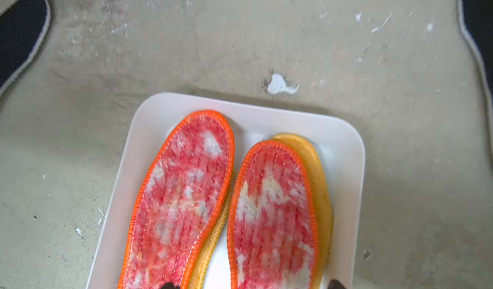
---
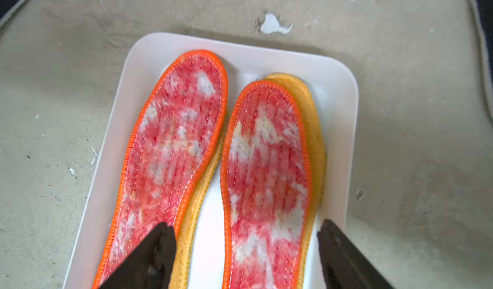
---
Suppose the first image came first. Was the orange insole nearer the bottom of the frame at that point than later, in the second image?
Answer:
yes
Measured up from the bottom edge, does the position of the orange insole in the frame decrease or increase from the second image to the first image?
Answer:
decrease
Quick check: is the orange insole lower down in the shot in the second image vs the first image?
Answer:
no
